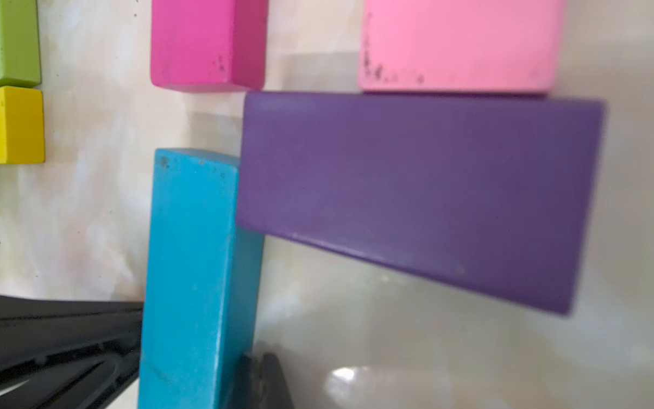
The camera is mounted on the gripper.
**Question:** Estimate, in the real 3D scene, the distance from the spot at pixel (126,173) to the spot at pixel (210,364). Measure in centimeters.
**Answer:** Roughly 7.1 centimeters.

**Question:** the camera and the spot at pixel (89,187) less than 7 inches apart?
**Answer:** Yes

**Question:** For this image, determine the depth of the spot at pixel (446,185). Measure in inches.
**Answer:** It's about 2.5 inches away.

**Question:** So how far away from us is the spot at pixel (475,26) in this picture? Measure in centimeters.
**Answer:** That's 6.0 centimeters.

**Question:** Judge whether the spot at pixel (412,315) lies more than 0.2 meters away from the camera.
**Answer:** No

